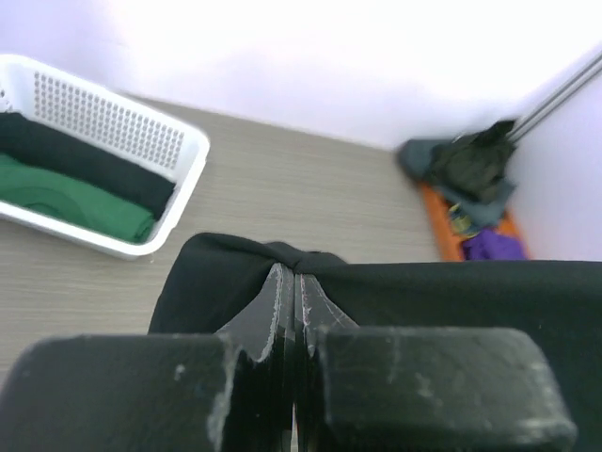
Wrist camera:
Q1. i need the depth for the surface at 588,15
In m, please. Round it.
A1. 0.75 meters

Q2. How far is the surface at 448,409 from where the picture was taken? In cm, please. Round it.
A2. 3 centimeters

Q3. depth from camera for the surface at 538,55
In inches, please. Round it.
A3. 32 inches

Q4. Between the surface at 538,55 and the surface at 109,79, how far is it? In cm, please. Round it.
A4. 92 centimeters

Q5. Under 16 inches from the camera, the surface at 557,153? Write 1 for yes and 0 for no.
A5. 0

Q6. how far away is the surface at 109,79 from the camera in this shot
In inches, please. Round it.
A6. 29 inches

